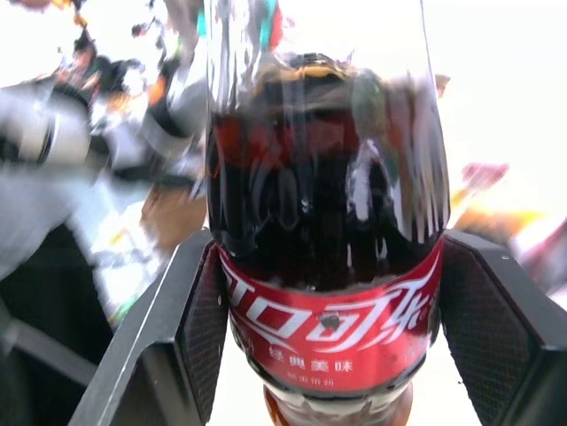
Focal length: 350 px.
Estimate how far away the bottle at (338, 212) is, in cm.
6.9
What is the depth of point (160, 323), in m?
0.059
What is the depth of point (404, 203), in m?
0.060
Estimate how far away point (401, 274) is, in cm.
6.2
